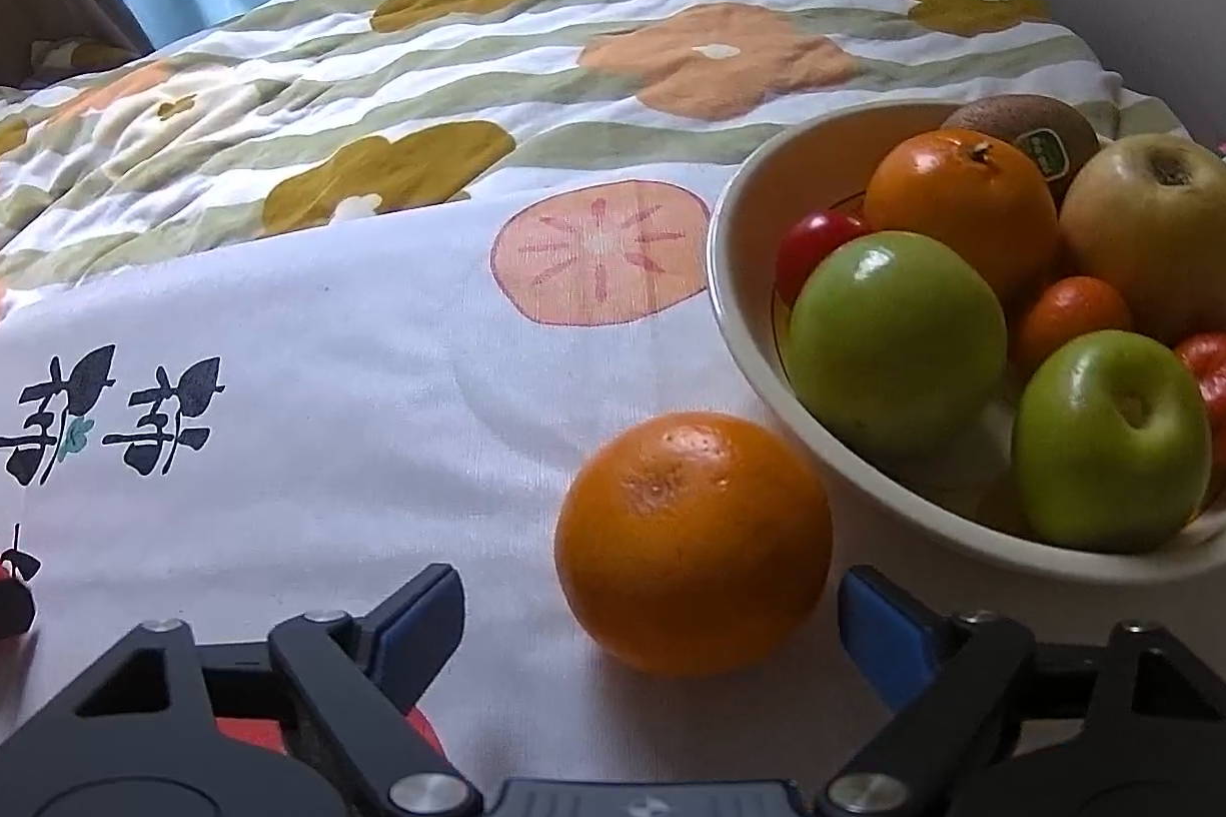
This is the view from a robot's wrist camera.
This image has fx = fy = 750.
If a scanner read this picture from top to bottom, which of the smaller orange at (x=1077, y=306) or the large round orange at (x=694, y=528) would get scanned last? The large round orange
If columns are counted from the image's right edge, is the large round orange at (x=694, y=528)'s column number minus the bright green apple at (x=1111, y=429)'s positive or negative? Positive
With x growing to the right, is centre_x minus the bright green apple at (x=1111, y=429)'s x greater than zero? No
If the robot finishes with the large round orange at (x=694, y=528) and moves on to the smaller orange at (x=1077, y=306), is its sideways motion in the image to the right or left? Right
